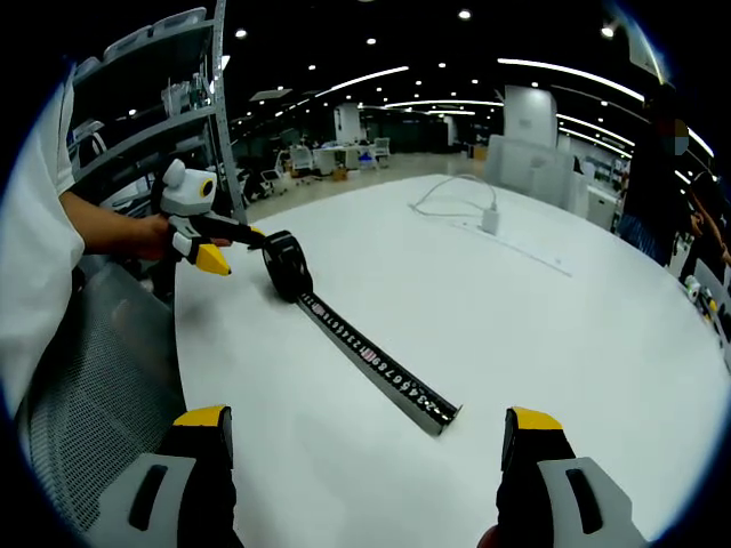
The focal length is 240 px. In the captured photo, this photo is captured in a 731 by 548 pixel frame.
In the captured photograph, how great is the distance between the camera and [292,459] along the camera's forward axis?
15.5 cm

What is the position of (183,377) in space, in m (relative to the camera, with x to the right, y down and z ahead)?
(-0.220, 0.104, 0.213)

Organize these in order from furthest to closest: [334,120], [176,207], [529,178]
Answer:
1. [334,120]
2. [529,178]
3. [176,207]

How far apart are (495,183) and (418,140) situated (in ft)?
16.954

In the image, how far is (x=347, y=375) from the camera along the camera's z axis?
225mm

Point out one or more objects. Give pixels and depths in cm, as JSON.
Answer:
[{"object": "case", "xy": [283, 263], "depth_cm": 29.6}, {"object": "blade", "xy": [377, 363], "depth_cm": 22.2}]

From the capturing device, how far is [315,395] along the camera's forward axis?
206mm

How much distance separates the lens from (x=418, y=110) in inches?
181.96

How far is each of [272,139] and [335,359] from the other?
18.110 feet

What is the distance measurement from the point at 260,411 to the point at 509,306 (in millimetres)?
322

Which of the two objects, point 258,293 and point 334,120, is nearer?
point 258,293

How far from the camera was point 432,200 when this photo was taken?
2.232ft

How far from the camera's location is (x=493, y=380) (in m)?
0.204

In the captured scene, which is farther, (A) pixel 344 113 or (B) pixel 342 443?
(A) pixel 344 113

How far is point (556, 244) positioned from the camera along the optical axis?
1.446 ft

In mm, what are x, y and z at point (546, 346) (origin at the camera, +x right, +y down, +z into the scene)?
(214, 67, 227)

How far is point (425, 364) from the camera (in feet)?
0.751

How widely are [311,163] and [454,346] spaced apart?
4.259m
